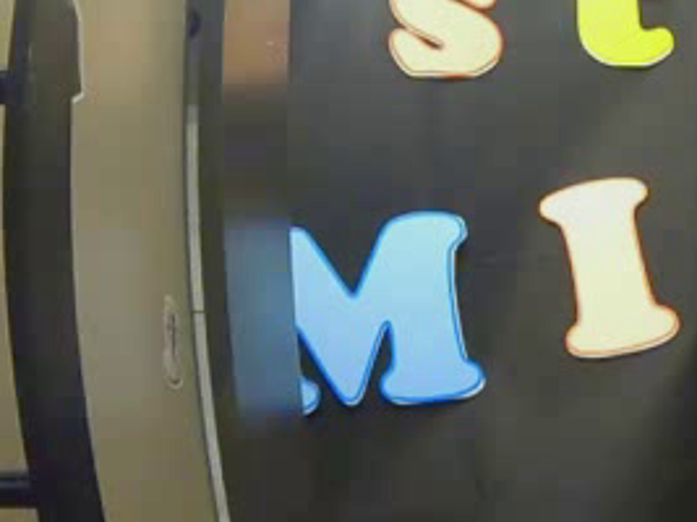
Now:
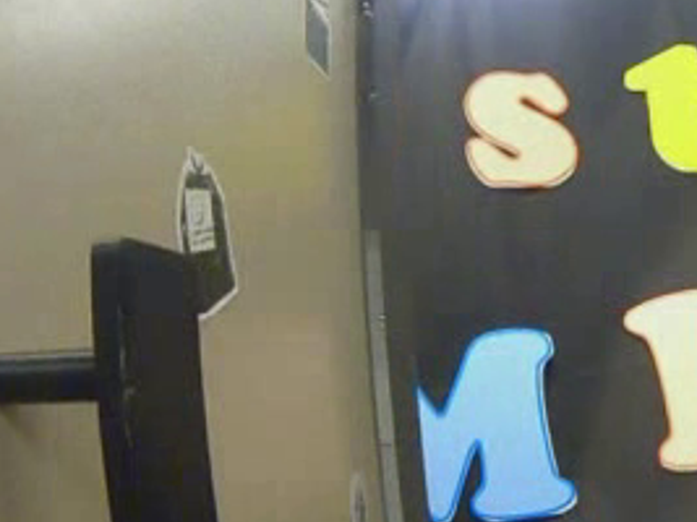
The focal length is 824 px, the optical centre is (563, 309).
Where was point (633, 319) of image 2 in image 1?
[548, 206]
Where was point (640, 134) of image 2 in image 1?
[567, 28]
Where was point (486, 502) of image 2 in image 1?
[395, 383]
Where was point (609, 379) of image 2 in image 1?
[521, 265]
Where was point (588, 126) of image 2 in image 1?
[514, 20]
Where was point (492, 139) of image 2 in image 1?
[416, 30]
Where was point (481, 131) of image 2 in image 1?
[406, 23]
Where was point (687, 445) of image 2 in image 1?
[595, 331]
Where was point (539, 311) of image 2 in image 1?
[454, 196]
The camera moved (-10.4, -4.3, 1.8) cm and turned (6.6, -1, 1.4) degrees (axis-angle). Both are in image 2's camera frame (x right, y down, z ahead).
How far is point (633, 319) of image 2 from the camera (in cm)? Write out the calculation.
Same point in image 1: (548, 206)
Lens distortion: too large to triangulate
Estimated depth ≈ 115.4 cm
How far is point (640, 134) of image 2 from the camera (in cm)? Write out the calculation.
Same point in image 1: (567, 28)
Lens distortion: too large to triangulate
Estimated depth ≈ 125.7 cm
